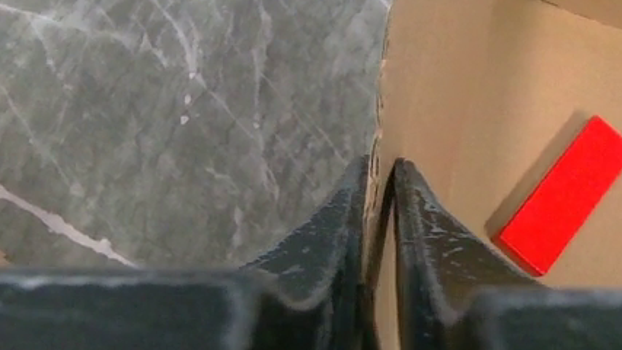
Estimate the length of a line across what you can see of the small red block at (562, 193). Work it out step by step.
Physical size ≈ 2.8 cm
Opposite edges: (544, 178), (589, 214)
Size in pixels = sqrt((589 - 544)^2 + (214 - 178)^2) = 58 px
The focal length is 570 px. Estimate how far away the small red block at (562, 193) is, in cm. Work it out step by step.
Depth = focal length * physical size / size in pixels = 570 * 2.8 / 58 = 27.5 cm
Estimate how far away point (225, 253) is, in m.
0.263
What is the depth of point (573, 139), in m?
0.302
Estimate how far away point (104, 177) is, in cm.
26.8
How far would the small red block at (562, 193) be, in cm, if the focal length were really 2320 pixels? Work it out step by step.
Depth = focal length * physical size / size in pixels = 2320 * 2.8 / 58 = 112.0 cm
